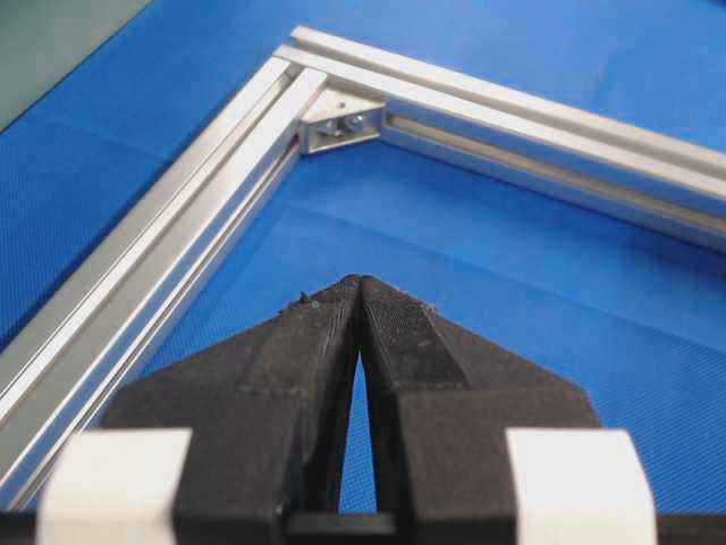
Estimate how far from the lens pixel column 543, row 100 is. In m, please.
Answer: roughly 0.310 meters
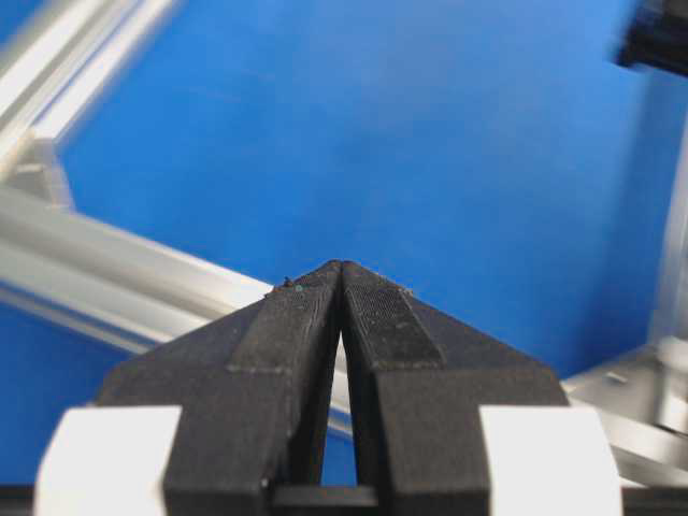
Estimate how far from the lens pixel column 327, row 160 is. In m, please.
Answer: roughly 0.277 meters
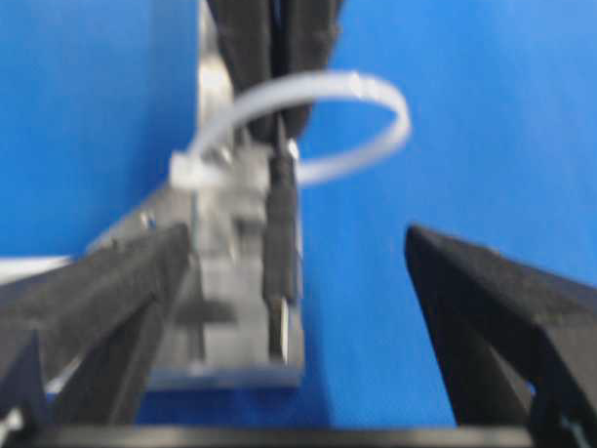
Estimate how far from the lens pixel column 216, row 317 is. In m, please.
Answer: roughly 0.157 meters
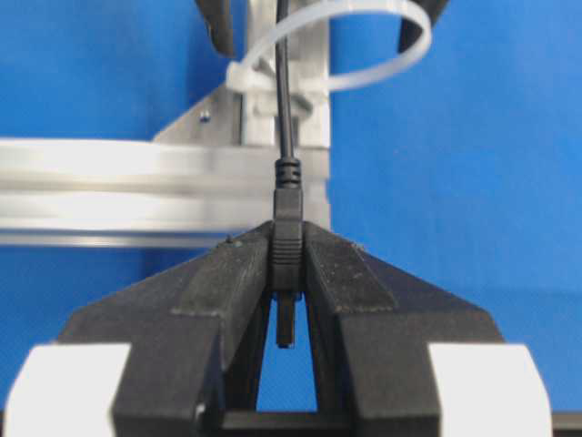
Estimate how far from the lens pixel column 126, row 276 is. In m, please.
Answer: roughly 0.199 meters
